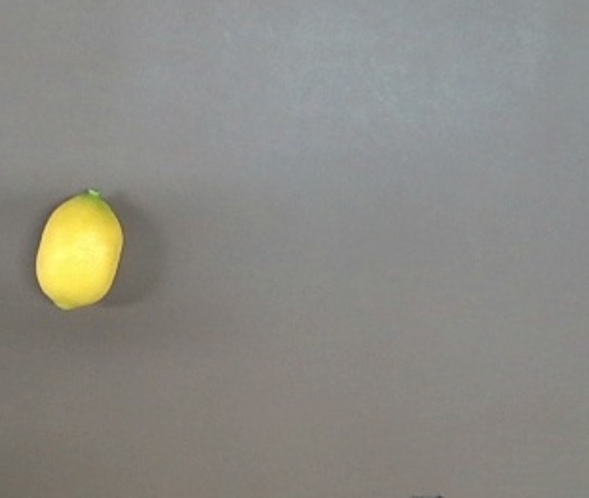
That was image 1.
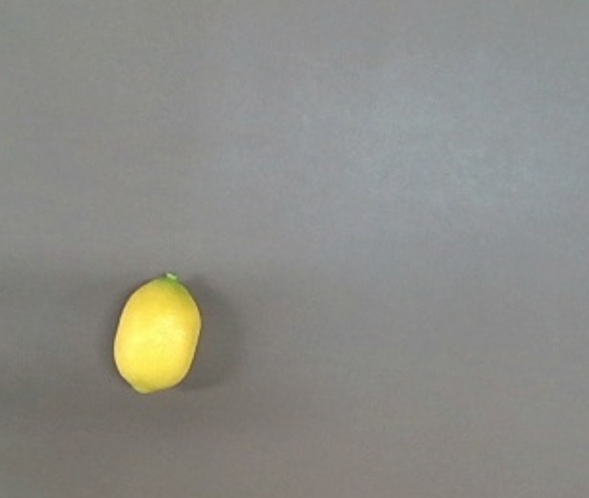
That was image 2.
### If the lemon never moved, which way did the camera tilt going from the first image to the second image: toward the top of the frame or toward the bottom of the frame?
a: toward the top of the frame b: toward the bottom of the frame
a

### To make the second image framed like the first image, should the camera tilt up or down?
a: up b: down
b

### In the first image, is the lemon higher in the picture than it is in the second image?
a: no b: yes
b

